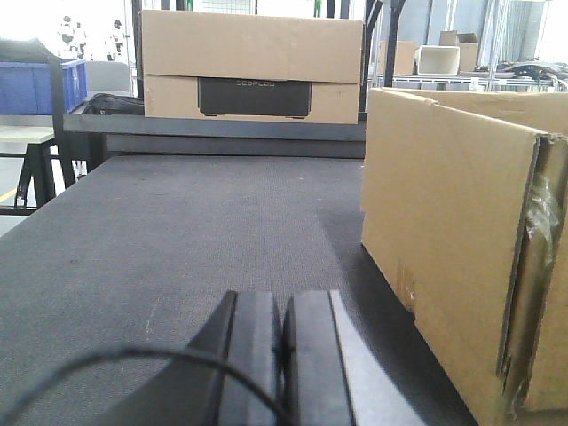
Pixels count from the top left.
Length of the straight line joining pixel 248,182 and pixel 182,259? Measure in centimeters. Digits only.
31

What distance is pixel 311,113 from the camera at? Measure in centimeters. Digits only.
94

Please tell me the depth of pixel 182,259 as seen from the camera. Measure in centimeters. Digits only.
50

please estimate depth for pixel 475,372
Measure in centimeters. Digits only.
29

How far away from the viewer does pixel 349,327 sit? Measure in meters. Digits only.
0.09

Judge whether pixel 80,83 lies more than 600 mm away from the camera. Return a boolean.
true

